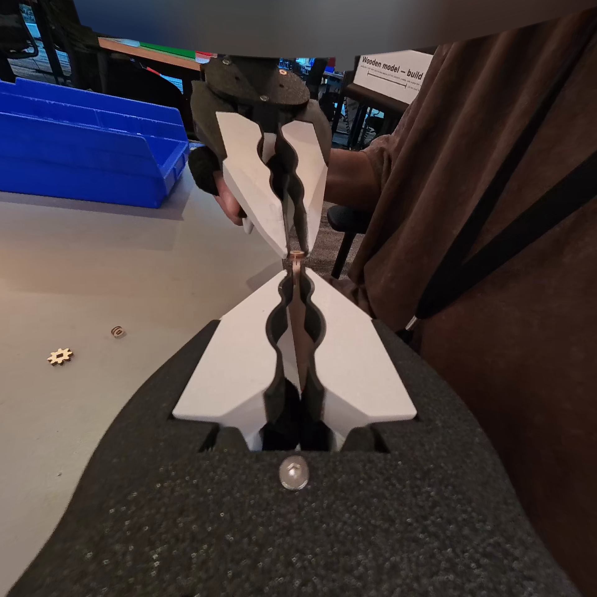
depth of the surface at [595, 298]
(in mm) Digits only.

123

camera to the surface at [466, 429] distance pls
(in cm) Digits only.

6.1

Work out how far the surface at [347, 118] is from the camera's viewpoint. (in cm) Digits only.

368.4

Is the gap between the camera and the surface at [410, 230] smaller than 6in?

No

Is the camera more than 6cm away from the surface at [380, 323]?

Yes

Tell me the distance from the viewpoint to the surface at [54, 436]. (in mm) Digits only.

168

